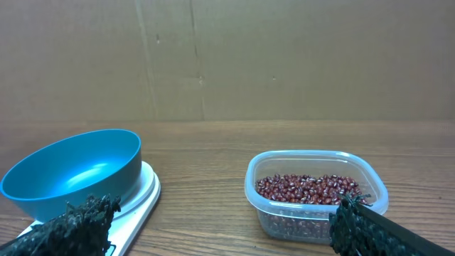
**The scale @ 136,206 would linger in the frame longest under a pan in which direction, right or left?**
left

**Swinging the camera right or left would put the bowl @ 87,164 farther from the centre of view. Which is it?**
right

